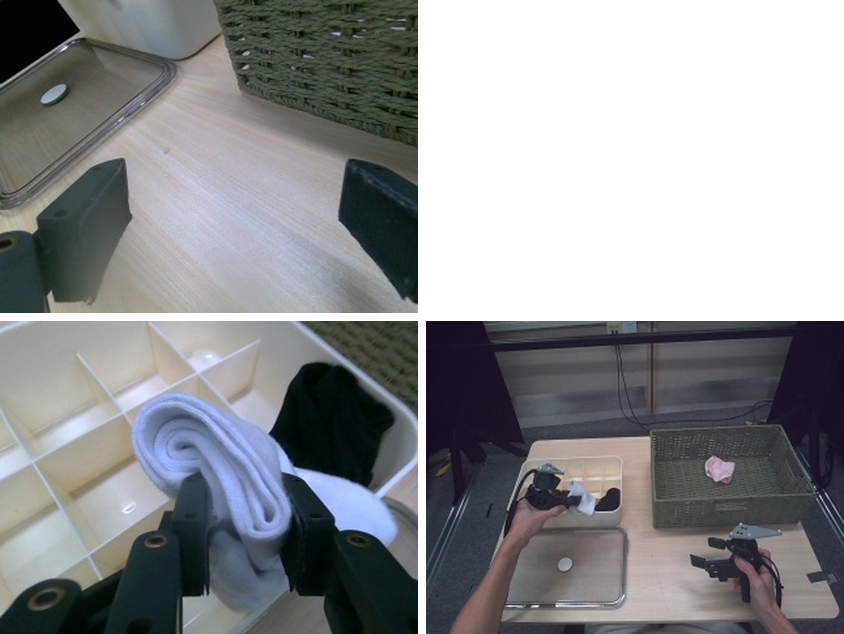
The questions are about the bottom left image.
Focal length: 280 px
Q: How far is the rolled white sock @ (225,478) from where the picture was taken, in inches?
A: 3.5 inches
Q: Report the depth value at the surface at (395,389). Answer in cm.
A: 23.1 centimeters
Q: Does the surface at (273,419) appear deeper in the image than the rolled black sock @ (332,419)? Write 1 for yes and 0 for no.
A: 1
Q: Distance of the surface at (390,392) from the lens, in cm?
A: 23.6 centimeters
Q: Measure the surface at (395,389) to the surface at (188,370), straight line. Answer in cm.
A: 17.2 centimeters
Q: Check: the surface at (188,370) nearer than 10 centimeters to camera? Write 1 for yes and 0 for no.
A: 0
